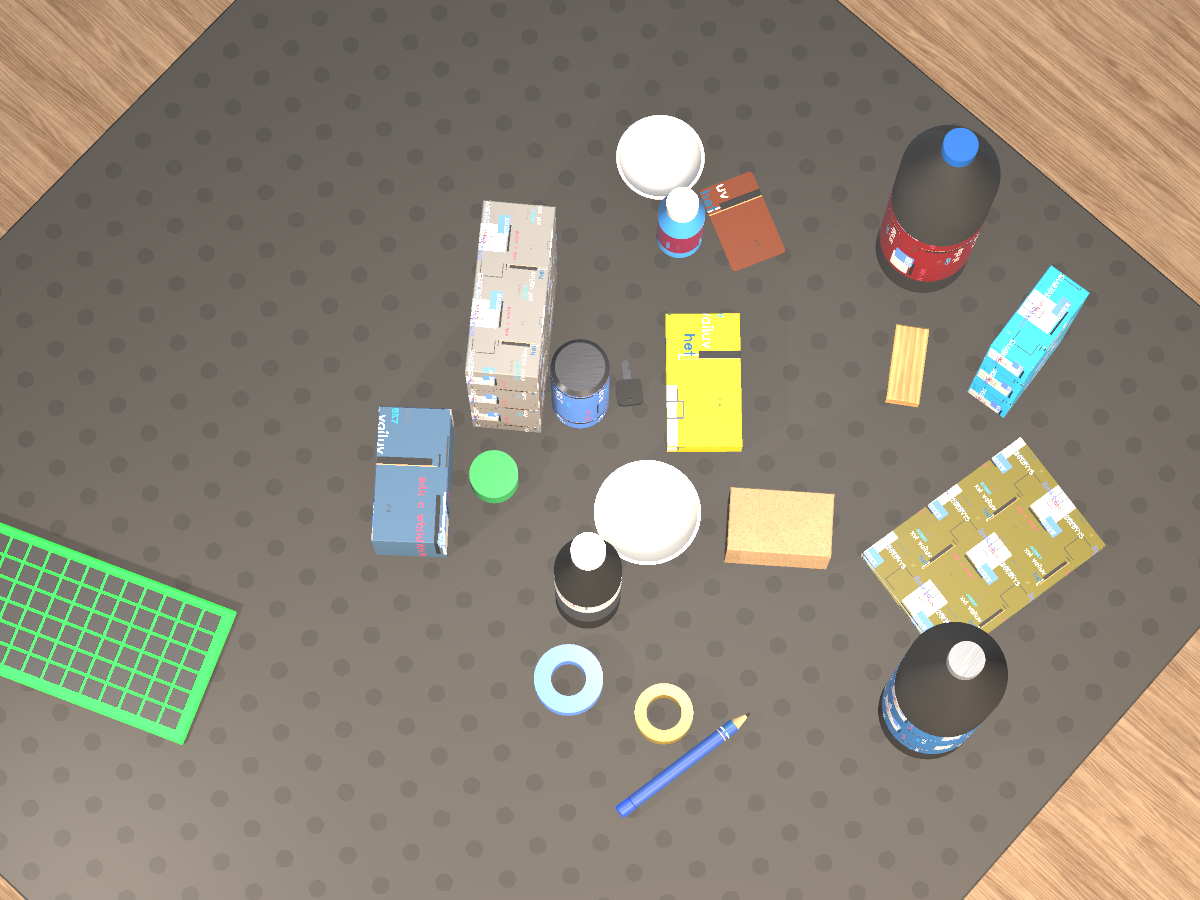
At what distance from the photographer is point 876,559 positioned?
9.421ft

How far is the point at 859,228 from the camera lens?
2956 millimetres

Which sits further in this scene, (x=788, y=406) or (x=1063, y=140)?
(x=1063, y=140)

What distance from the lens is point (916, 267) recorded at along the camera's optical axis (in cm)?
286.7

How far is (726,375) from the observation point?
9.513ft

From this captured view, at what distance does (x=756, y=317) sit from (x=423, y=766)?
52.2cm

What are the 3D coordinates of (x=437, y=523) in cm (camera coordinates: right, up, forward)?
(-14.7, -6.6, 282.1)

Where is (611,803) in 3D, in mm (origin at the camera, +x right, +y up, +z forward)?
(10, -320, 2836)

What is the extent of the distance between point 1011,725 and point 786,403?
363 millimetres

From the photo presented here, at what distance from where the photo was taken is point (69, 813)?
283.2 centimetres

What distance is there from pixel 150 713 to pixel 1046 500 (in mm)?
842

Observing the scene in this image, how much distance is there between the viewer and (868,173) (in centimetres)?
296.8

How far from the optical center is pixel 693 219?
2.865 m

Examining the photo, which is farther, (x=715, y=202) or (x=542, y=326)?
(x=715, y=202)

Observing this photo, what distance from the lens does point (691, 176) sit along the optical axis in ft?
9.692

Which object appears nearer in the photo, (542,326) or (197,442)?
(542,326)

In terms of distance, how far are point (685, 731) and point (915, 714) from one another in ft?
0.865
